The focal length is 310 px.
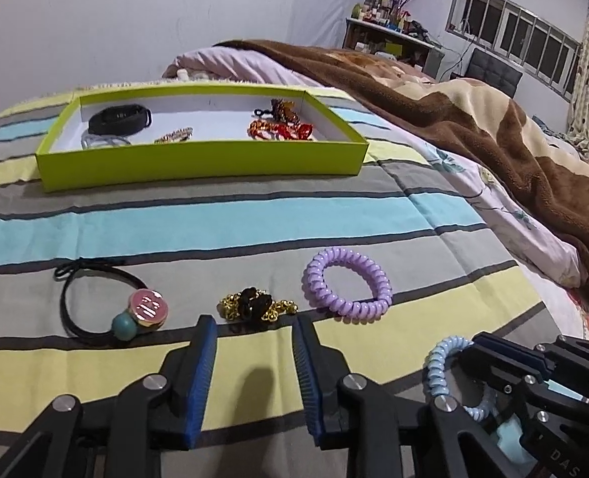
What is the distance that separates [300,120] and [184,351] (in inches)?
12.76

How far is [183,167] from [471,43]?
270.3 centimetres

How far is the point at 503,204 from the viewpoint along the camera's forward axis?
0.482 m

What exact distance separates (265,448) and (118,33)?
4.608 feet

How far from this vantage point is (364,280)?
0.621 feet

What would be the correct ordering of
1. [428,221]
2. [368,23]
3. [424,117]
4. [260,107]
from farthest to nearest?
[368,23], [424,117], [260,107], [428,221]

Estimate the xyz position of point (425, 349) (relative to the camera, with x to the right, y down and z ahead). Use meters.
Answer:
(0.078, 0.063, 0.160)

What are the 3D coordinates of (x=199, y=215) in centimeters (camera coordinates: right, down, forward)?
(-6.3, -1.6, 19.8)

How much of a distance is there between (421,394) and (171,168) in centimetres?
21.9

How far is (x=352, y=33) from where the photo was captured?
205.0cm

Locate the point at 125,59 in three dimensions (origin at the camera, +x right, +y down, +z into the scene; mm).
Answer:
(-689, -780, 1000)

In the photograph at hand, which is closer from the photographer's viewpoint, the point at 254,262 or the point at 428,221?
the point at 254,262

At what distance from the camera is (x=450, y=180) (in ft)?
1.579

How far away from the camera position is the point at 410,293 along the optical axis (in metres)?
0.191

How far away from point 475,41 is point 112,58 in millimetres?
2537

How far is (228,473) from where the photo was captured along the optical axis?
0.093m

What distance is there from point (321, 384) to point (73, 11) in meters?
1.354

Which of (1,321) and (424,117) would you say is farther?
(424,117)

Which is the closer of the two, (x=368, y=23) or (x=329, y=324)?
(x=329, y=324)

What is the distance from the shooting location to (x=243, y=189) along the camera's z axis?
9.01 inches

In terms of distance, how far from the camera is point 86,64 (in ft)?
2.879

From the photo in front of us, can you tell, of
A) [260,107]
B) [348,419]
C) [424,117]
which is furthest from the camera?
[424,117]

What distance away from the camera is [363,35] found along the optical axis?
2.082 m
